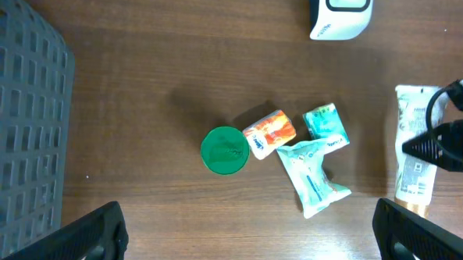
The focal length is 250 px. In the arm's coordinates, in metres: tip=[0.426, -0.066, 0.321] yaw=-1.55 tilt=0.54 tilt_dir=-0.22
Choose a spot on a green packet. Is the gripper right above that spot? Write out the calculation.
Green packet: at (323, 122)
Spot straight below the gripper: (224, 161)
Error right in the picture ≈ 0.162 m
Error up in the picture ≈ 0.059 m
Picture right, in the arm's axes = (cos(yaw), sin(yaw)) = (cos(-1.55), sin(-1.55)) = (0.021, -1.000)
Picture up, in the arm's axes = (-sin(yaw), cos(yaw)) = (1.000, 0.021)
Move = error right × picture right + error up × picture up = 0.162 × (0.021, -1.000) + 0.059 × (1.000, 0.021) = (0.062, -0.161) m
Target = tip + move = (0.426, -0.066) + (0.062, -0.161) = (0.488, -0.227) m
Length of the move = √(0.062² + (-0.161)²) = 0.173 m
Lined up (within 0.02 m)? 0.173 ≥ 0.02, so no
